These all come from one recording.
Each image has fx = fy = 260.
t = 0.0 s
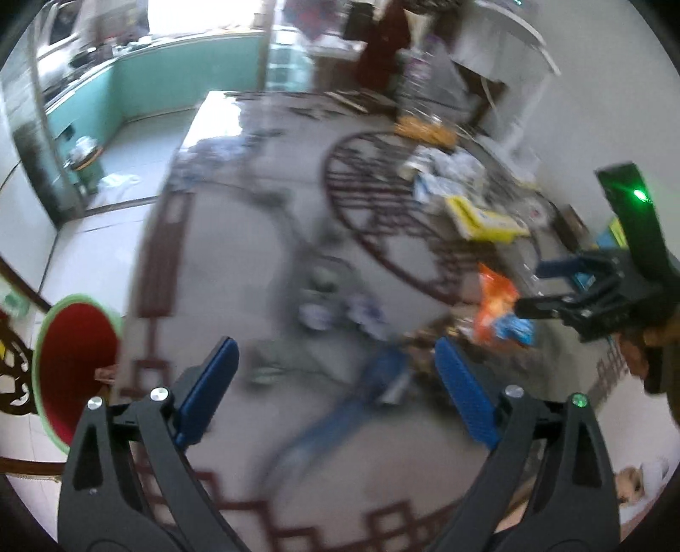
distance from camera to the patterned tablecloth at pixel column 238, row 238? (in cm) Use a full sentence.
Measured from the camera, the patterned tablecloth at pixel column 238, row 238 is 27.6 cm away.
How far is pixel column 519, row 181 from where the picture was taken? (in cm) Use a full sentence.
Pixel column 519, row 181 appears at a camera distance of 54.9 cm.
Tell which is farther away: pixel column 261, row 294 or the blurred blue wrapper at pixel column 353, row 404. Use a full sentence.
Of pixel column 261, row 294 and the blurred blue wrapper at pixel column 353, row 404, the camera is farther from pixel column 261, row 294.
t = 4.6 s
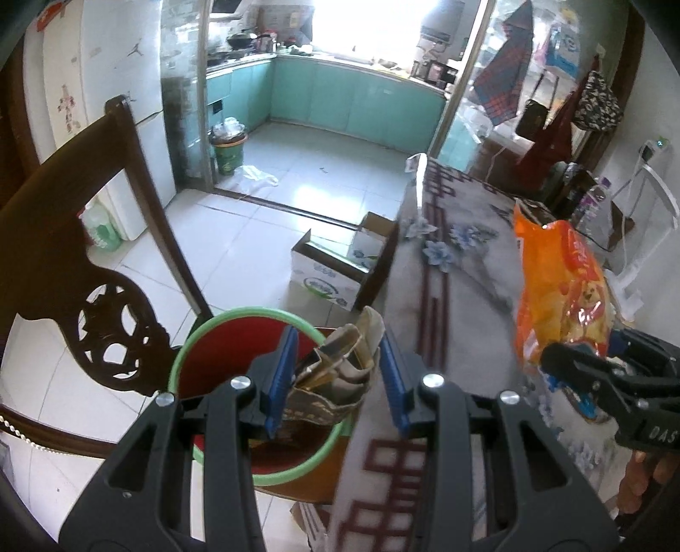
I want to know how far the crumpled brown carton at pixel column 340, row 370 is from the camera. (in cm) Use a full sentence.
The depth at the crumpled brown carton at pixel column 340, row 370 is 10.9 cm.
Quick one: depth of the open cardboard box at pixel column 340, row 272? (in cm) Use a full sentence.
Looking through the camera, the open cardboard box at pixel column 340, row 272 is about 105.2 cm away.
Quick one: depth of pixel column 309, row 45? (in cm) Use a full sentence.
In this image, the depth of pixel column 309, row 45 is roughly 204.6 cm.
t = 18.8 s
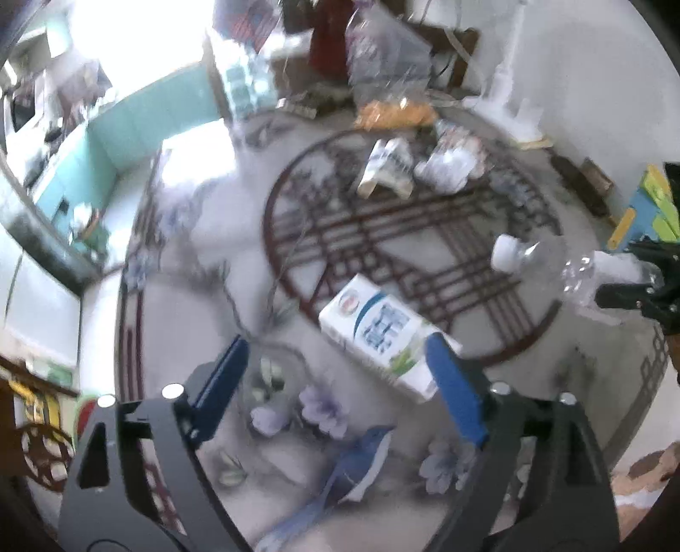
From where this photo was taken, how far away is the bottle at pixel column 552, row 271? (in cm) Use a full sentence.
By my estimate, the bottle at pixel column 552, row 271 is 16.0 cm from the camera.
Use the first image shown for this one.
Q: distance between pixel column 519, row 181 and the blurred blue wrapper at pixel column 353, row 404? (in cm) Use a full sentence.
The direct distance between pixel column 519, row 181 and the blurred blue wrapper at pixel column 353, row 404 works out to 68.0 cm.
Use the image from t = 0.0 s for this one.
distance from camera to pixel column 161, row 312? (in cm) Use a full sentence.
The depth at pixel column 161, row 312 is 20.8 cm.
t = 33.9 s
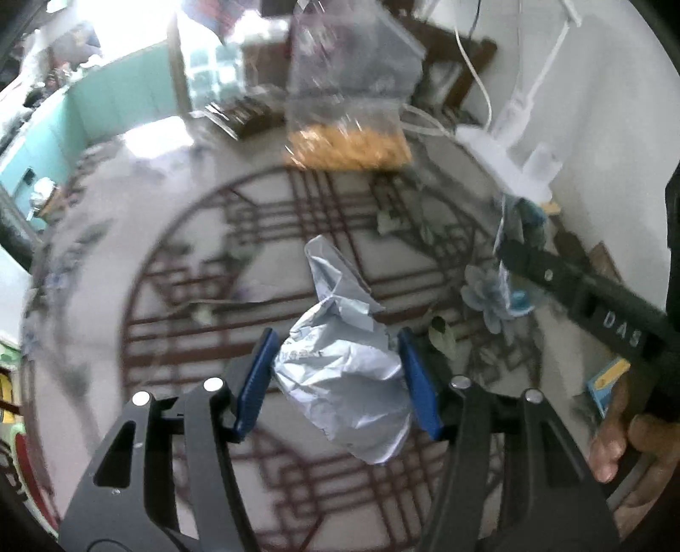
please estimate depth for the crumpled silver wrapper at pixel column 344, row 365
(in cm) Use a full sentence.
Along the camera's viewing axis, the crumpled silver wrapper at pixel column 344, row 365 is 9.0 cm out.
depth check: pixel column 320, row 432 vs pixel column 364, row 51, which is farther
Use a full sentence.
Between pixel column 320, row 432 and pixel column 364, row 51, the more distant from the lens is pixel column 364, row 51.
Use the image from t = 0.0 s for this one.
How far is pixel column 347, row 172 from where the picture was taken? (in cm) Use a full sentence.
The picture puts pixel column 347, row 172 at a depth of 38.6 cm.
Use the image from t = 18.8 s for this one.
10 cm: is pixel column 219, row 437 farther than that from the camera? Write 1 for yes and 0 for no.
1
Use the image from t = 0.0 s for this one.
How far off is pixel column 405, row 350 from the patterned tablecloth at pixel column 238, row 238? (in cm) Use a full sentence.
The direct distance between the patterned tablecloth at pixel column 238, row 238 and pixel column 405, row 350 works out to 21.1 cm.
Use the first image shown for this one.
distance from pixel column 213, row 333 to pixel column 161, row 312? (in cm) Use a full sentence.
Pixel column 213, row 333 and pixel column 161, row 312 sit about 6.0 cm from each other.
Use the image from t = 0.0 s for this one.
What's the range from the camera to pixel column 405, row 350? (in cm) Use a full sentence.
The depth of pixel column 405, row 350 is 23.3 cm.
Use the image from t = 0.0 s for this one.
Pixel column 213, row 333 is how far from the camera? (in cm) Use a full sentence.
The estimated depth of pixel column 213, row 333 from the camera is 21.2 cm.
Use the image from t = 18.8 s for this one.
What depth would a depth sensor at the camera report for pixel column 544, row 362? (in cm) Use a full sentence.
The camera is separated from pixel column 544, row 362 by 19.9 cm.
